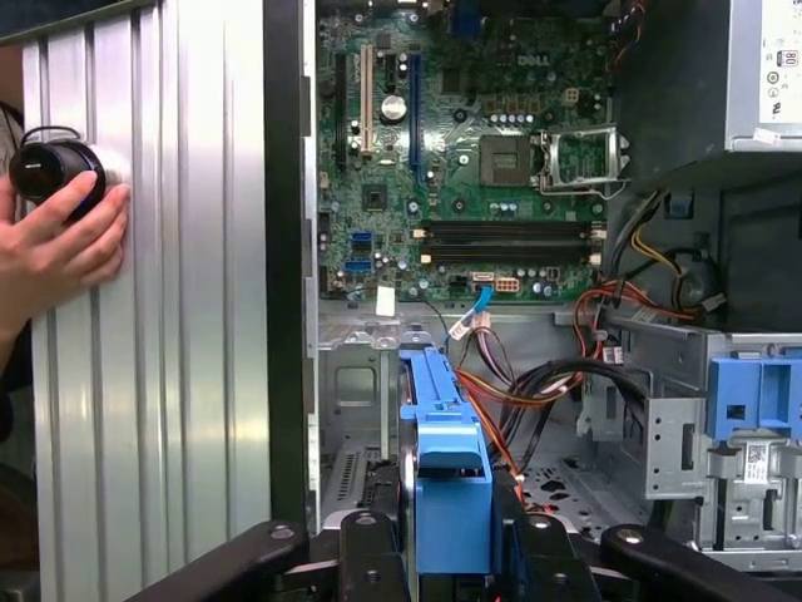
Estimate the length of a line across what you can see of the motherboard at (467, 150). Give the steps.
Actual size ~ 22.9 cm
Opposite edges: (467, 26), (467, 299)
Size in the image = 299 - 26 = 273 px
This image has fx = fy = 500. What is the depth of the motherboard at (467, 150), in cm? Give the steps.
Depth = focal length * actual size / size in the image = 500 * 22.9 / 273 = 41.9 cm
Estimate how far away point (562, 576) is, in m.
0.09
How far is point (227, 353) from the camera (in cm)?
44.9
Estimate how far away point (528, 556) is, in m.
0.09
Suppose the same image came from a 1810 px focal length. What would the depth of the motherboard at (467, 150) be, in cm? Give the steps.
Depth = focal length * actual size / size in the image = 1810 * 22.9 / 273 = 151.8 cm
